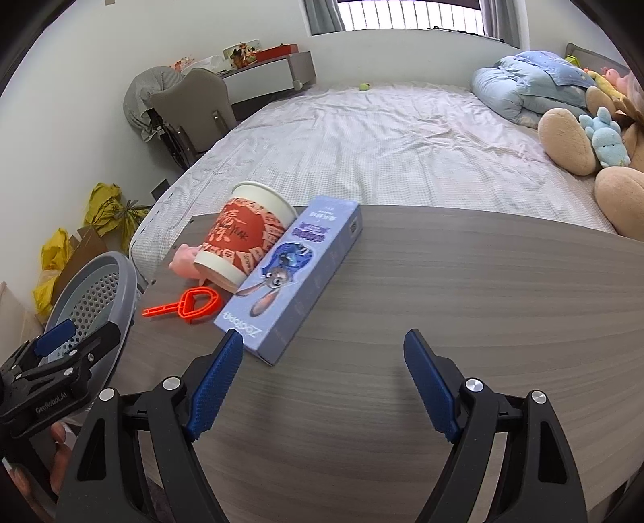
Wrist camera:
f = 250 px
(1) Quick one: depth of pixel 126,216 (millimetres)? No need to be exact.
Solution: 1006mm
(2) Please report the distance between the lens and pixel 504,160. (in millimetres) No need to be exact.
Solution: 450mm
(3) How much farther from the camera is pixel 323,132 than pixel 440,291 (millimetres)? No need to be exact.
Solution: 479mm
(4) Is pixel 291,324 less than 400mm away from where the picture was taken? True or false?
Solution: true
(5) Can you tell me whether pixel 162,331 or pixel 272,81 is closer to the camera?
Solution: pixel 162,331
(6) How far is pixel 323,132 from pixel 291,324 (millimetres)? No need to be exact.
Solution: 670mm
